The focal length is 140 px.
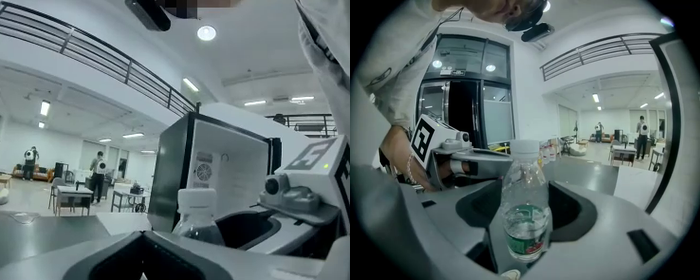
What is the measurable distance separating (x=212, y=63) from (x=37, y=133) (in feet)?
27.495

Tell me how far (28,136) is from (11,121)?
3.356 ft

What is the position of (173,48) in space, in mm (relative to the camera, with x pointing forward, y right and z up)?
(4703, 49, 3195)

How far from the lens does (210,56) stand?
5801mm

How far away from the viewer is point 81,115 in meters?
3.975

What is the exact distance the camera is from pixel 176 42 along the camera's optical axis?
4885mm

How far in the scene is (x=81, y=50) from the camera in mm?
2387

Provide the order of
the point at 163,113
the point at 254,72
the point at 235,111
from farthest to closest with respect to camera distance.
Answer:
the point at 254,72 > the point at 235,111 > the point at 163,113

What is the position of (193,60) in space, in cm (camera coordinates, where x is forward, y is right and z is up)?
(565.4, 85.0, 321.4)

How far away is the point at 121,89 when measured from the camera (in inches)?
113.88

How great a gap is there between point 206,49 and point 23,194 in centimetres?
816.8

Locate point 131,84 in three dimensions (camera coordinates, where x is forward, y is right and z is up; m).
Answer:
(3.408, -1.037, 1.430)

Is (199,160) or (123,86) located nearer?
(199,160)

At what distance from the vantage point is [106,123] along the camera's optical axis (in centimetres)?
461.9

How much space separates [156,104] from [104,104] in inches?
52.49

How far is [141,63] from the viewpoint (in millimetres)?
3750

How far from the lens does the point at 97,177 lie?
4082 millimetres

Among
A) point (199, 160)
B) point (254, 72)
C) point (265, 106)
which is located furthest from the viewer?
point (265, 106)

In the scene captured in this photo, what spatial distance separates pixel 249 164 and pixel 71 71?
2904mm

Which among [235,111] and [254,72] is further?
[254,72]

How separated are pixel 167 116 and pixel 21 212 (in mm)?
4099

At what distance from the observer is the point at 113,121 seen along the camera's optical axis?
14.523 ft
